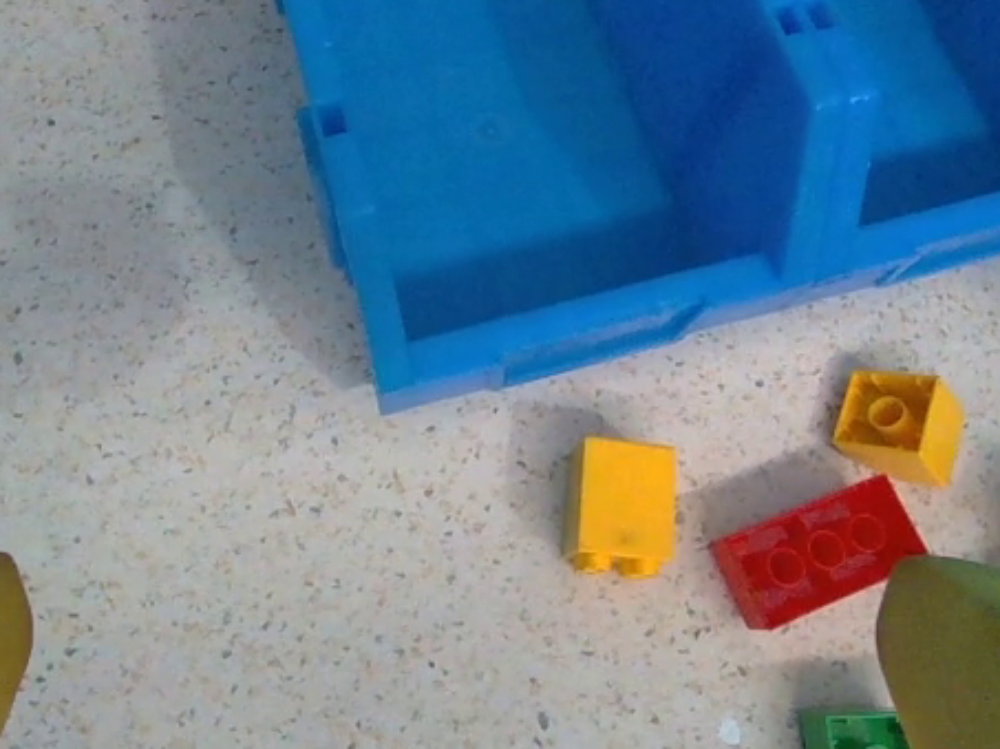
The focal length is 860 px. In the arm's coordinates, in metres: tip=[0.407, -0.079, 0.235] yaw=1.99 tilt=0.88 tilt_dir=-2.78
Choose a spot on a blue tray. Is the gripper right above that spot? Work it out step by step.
Blue tray: at (681, 45)
Going straight down, the gripper lands at: (413, 639)
Offset right in the image ≈ 0.092 m
Offset up in the image ≈ 0.199 m
Image right, in the arm's axes = (cos(yaw), sin(yaw)) = (cos(1.99), sin(1.99)) = (-0.407, 0.913)
Image up, in the arm's axes = (-sin(yaw), cos(yaw)) = (-0.913, -0.407)
Move = offset right * image right + offset up * image up = 0.092 * (-0.407, 0.913) + 0.199 * (-0.913, -0.407) = (-0.219, 0.003) m
New position = tip + move = (0.407, -0.079) + (-0.219, 0.003) = (0.188, -0.076) m
Distance to move = sqrt((-0.219)^2 + 0.003^2) = 0.219 m
Lined up (within 0.02 m)? 0.219 >= 0.02, so no
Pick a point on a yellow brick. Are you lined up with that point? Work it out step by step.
Yellow brick: at (621, 507)
Going straight down, the gripper lands at: (413, 639)
Offset right in the image ≈ 0.068 m
Offset up in the image ≈ 0.041 m
Image right, in the arm's axes = (cos(yaw), sin(yaw)) = (cos(1.99), sin(1.99)) = (-0.407, 0.913)
Image up, in the arm's axes = (-sin(yaw), cos(yaw)) = (-0.913, -0.407)
Move = offset right * image right + offset up * image up = 0.068 * (-0.407, 0.913) + 0.041 * (-0.913, -0.407) = (-0.065, 0.045) m
New position = tip + move = (0.407, -0.079) + (-0.065, 0.045) = (0.342, -0.034) m
Distance to move = sqrt((-0.065)^2 + 0.045^2) = 0.079 m
Lined up (within 0.02 m)? 0.079 >= 0.02, so no
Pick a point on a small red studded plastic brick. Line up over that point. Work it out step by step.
Small red studded plastic brick: at (837, 546)
Going straight down, the gripper lands at: (413, 639)
Offset right in the image ≈ 0.143 m
Offset up in the image ≈ 0.029 m
Image right, in the arm's axes = (cos(yaw), sin(yaw)) = (cos(1.99), sin(1.99)) = (-0.407, 0.913)
Image up, in the arm's axes = (-sin(yaw), cos(yaw)) = (-0.913, -0.407)
Move = offset right * image right + offset up * image up = 0.143 * (-0.407, 0.913) + 0.029 * (-0.913, -0.407) = (-0.085, 0.119) m
New position = tip + move = (0.407, -0.079) + (-0.085, 0.119) = (0.322, 0.040) m
Distance to move = sqrt((-0.085)^2 + 0.119^2) = 0.146 m
Already lined up (within 0.02 m)? 0.146 >= 0.02, so no
